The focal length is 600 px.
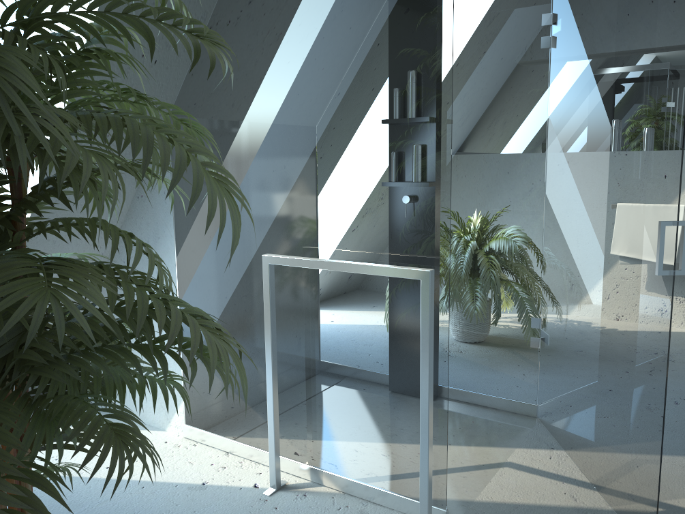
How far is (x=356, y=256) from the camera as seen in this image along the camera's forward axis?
2005 mm

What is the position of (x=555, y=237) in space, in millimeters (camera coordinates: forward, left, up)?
(2511, -886, 81)

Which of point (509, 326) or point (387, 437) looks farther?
point (509, 326)

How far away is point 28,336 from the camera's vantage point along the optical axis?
0.69 metres

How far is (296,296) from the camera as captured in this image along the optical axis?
2.17 meters

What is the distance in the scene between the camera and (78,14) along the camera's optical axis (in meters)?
1.05

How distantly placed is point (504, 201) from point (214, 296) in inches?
53.0

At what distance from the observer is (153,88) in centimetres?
227

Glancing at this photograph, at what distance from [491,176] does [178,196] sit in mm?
1382

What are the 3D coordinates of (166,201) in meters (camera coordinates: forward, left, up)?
(2.49, 0.72, 0.23)

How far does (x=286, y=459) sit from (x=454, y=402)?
102cm

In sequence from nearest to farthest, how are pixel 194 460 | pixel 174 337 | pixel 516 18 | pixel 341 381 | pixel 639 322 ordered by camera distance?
pixel 174 337
pixel 639 322
pixel 341 381
pixel 194 460
pixel 516 18

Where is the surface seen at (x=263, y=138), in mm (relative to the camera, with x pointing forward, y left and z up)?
(2159, 283, 425)

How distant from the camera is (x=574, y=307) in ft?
7.66

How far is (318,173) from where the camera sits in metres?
2.04

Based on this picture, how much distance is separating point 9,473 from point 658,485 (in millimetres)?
1708

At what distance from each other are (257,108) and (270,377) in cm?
95

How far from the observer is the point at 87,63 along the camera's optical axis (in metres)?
1.11

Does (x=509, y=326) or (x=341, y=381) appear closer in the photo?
(x=341, y=381)

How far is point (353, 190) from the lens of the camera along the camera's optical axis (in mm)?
1979

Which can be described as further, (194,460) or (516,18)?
(516,18)

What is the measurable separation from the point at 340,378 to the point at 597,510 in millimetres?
970

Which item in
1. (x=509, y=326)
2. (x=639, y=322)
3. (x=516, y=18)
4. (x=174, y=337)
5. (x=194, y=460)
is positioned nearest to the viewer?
(x=174, y=337)
